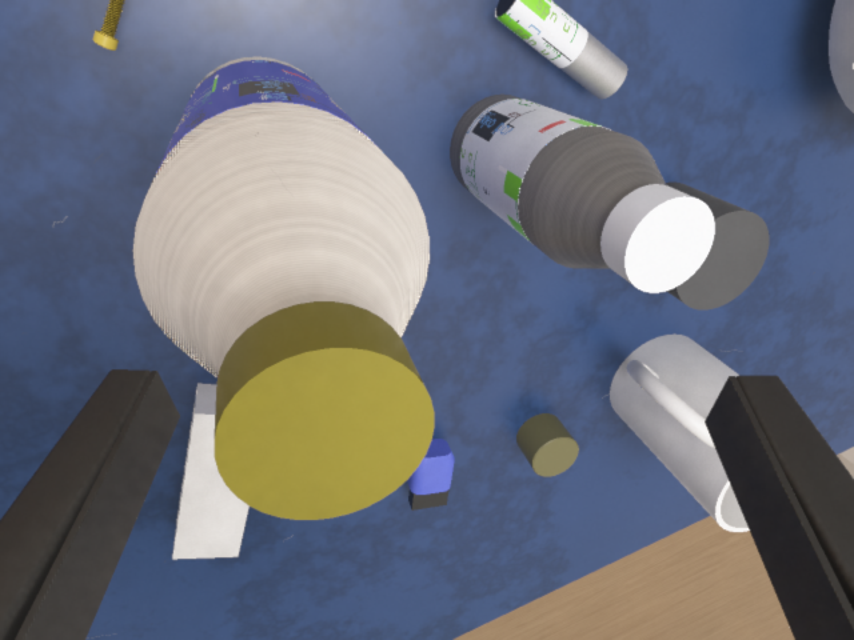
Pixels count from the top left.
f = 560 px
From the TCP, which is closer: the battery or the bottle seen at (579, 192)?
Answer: bottle
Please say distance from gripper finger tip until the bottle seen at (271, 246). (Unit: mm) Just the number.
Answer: 38
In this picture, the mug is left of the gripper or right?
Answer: right
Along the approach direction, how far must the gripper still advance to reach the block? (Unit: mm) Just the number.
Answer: 88
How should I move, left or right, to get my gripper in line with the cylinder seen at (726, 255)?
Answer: right
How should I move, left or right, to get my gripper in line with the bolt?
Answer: left
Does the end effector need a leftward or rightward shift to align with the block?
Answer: left
